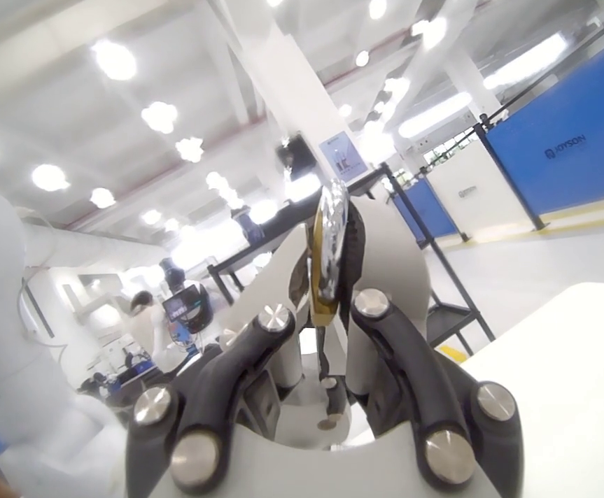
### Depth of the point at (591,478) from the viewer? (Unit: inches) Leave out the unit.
11.3

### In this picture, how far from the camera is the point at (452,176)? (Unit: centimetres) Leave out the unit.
382.1

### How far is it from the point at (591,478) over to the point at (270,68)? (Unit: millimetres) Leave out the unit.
3676

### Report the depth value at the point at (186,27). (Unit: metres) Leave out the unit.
3.431

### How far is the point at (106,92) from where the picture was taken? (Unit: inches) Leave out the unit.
147.9

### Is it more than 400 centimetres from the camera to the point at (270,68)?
no

